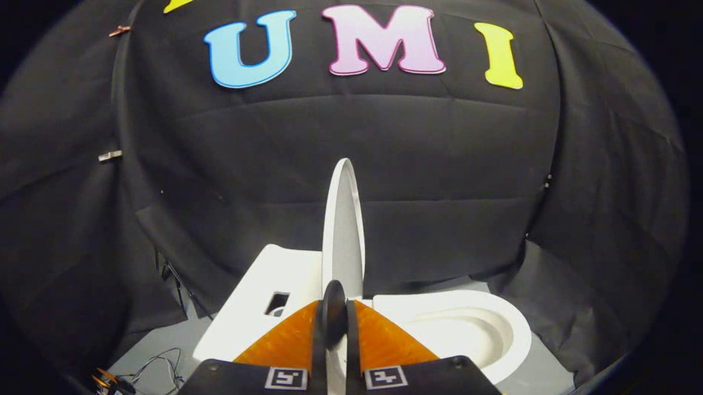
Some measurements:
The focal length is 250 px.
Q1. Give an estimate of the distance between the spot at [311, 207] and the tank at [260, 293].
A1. 443 millimeters.

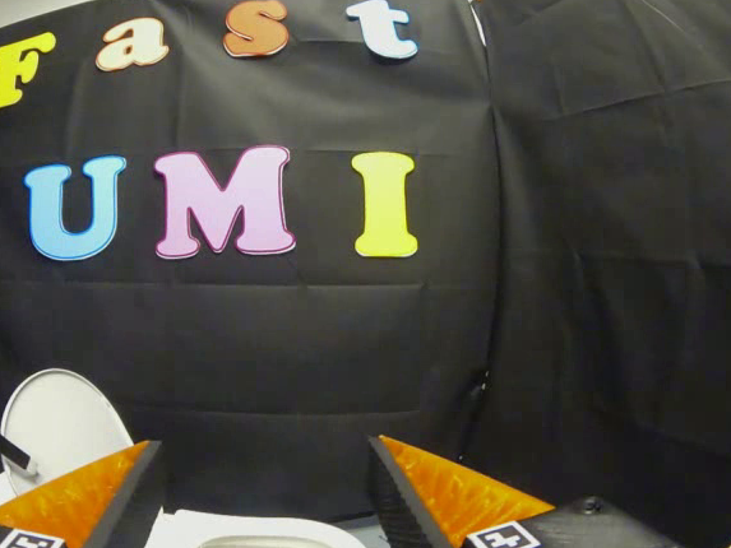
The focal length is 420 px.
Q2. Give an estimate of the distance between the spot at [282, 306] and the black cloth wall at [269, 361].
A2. 161 millimeters.

